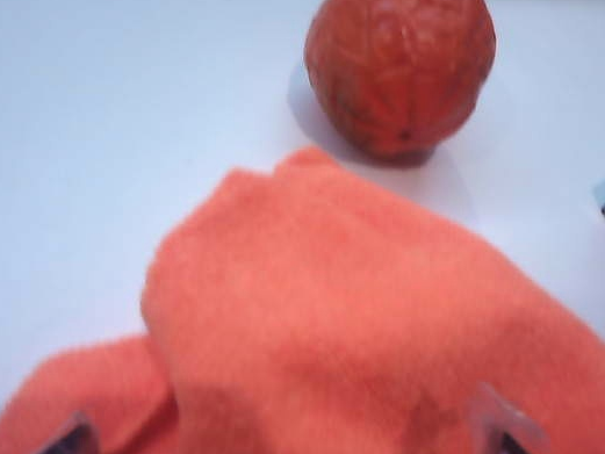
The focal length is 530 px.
How far off is point (184, 31) from the crumpled orange microfibre rag at (396, 383) in cm? A rough figure will do.

Best guess: 20 cm.

How far off is point (350, 43) from point (62, 127) in cm? A rough figure will do.

Best guess: 11 cm.

How far off is point (19, 259) from point (479, 300) in cm? A rough figure will do.

Best guess: 15 cm.

How far off is point (16, 249) from point (228, 211) in cm? A rough figure will do.

Best guess: 9 cm.

